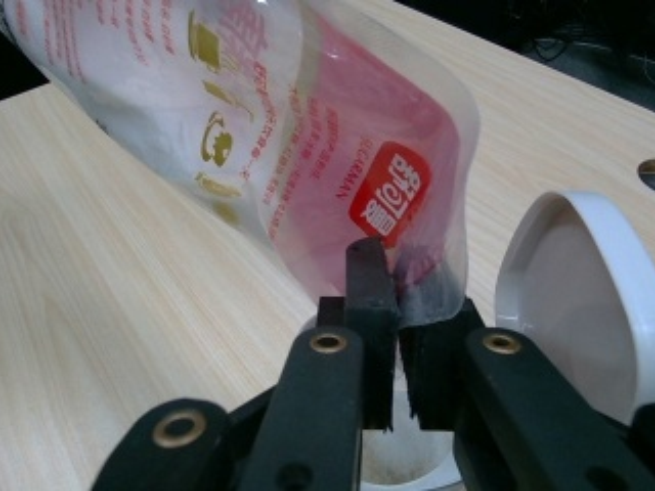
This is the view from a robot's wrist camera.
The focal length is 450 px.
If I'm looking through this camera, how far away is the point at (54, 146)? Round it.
18 in
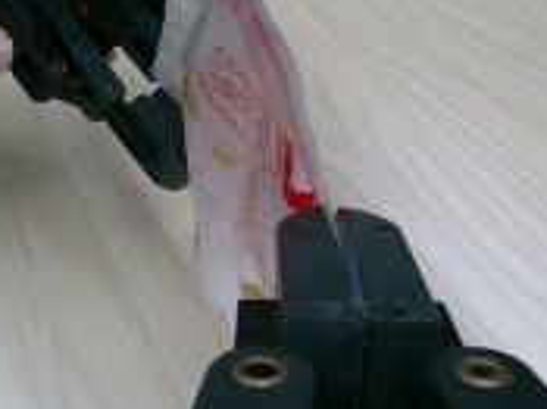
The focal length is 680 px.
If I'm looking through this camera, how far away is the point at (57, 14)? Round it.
10 in
